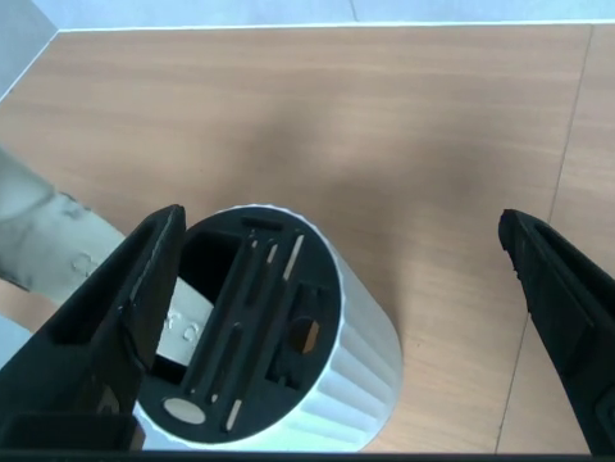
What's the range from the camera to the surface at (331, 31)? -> 26.5 inches
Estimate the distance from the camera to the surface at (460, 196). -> 18.0 inches
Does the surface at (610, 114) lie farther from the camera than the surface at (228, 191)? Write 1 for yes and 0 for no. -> 0
